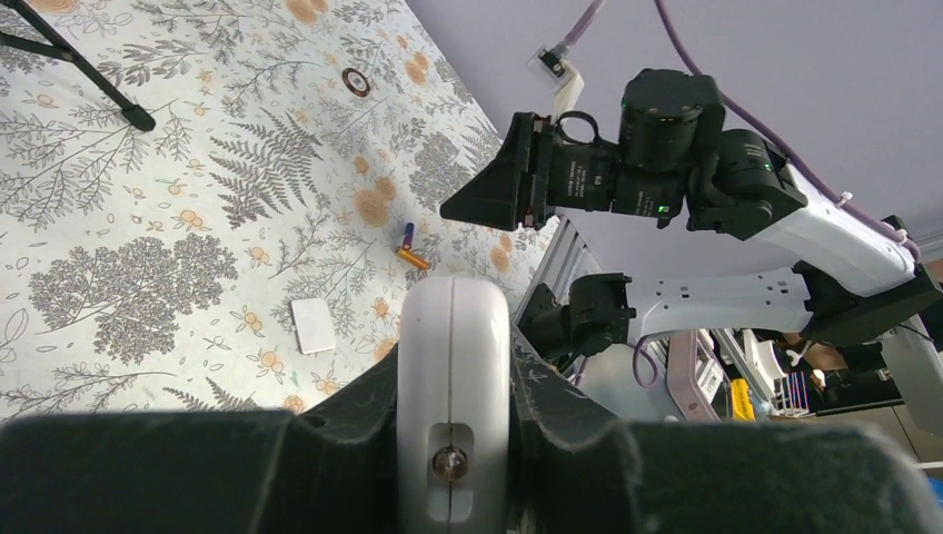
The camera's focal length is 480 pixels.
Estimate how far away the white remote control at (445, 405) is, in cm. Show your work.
Actual size ≈ 1.7 cm
Opposite edges: (397, 405), (509, 405)
Size in the image = 509 − 397 = 112 px
Depth = focal length × actual size ÷ size in the image = 480 × 1.7 ÷ 112 = 7.3 cm
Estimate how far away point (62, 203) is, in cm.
32.3
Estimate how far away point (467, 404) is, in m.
0.07
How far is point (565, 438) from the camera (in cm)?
6.3
